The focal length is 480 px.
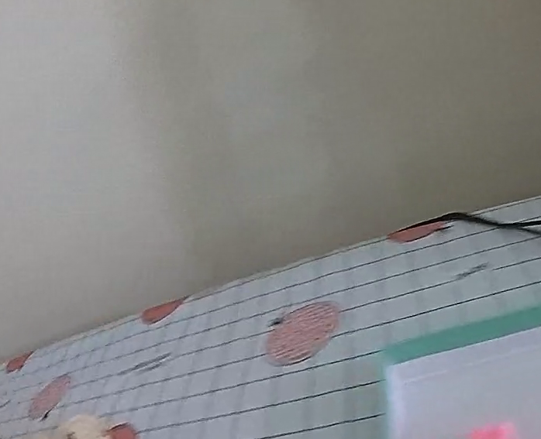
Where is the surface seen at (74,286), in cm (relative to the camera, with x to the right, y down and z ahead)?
(-29.3, 8.6, 66.5)

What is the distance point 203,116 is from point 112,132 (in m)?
0.12

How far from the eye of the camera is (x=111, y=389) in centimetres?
43.7

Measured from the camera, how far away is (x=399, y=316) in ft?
1.13

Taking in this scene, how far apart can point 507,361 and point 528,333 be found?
0.02 m

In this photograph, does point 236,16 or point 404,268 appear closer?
point 404,268

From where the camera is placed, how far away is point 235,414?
0.33m

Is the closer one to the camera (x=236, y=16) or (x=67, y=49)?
(x=236, y=16)

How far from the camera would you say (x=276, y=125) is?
1.686 ft

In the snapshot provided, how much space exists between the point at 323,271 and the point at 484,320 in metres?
0.20

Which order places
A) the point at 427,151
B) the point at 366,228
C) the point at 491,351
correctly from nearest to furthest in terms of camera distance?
the point at 491,351, the point at 427,151, the point at 366,228

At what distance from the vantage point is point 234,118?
1.694 ft

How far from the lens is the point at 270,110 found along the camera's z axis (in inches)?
19.95

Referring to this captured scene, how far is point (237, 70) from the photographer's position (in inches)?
19.37

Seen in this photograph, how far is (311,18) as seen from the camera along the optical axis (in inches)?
17.94

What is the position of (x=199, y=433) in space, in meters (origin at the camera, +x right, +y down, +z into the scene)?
(-0.057, 0.156, 0.328)

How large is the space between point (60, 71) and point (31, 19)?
0.08 metres

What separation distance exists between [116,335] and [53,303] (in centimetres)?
22.8

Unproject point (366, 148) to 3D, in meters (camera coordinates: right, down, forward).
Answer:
(0.101, -0.079, 0.507)

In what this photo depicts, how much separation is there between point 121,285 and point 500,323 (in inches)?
20.63

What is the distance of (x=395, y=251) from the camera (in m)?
0.42

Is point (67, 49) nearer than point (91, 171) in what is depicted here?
Yes

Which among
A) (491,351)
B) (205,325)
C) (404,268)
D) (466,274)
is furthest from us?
(205,325)
